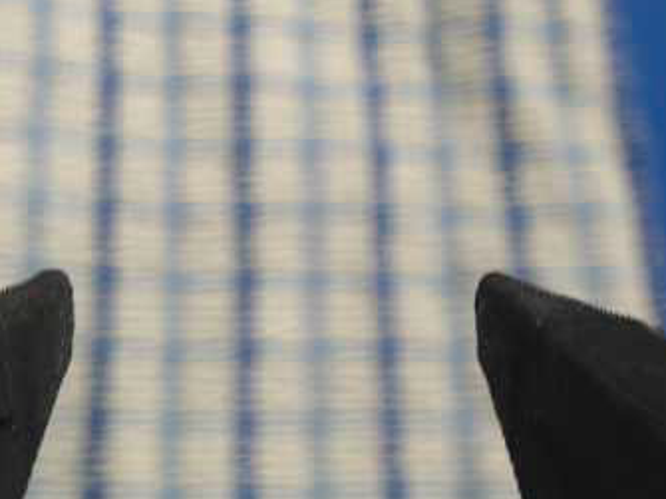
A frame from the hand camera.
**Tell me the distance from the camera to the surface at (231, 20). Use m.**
0.256 m.

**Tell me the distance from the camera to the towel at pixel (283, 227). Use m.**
0.248 m.

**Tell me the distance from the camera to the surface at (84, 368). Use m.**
0.235 m.

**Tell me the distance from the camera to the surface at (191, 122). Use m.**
0.250 m.

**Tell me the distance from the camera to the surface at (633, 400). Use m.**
0.112 m.

